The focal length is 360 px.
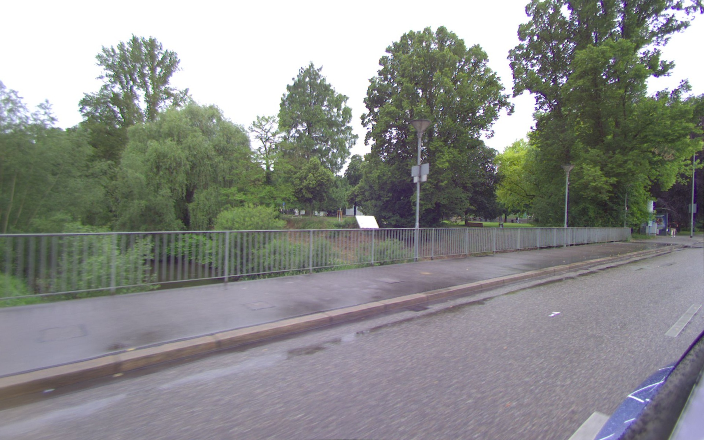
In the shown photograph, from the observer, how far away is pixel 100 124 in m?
65.0

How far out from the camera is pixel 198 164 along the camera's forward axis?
49669 millimetres

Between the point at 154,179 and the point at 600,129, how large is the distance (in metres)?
47.2

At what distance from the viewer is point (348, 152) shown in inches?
2632

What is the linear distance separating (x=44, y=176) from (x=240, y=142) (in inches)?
1096

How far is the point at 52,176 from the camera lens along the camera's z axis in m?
29.1

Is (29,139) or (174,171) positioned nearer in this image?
(29,139)

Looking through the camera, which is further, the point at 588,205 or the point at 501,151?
the point at 501,151

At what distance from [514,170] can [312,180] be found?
2612 cm

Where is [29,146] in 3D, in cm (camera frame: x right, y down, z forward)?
(-2446, -518, 2805)

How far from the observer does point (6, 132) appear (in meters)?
26.9

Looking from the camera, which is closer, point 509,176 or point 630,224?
point 630,224

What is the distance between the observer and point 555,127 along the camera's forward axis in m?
32.1

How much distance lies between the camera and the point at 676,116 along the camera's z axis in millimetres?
24105

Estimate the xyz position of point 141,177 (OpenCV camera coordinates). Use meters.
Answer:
(-23.48, -4.24, 41.47)

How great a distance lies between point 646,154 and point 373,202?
22.9m

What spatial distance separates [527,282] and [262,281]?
74.5 ft

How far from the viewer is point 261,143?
174 feet

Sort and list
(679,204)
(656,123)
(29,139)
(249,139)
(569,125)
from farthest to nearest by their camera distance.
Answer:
1. (249,139)
2. (679,204)
3. (569,125)
4. (29,139)
5. (656,123)

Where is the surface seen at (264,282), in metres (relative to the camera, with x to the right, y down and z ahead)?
(-6.38, 4.94, 28.08)

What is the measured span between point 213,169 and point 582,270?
1899 inches

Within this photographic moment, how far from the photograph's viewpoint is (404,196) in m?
44.0

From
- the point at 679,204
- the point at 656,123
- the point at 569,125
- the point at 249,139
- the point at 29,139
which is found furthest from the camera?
the point at 249,139
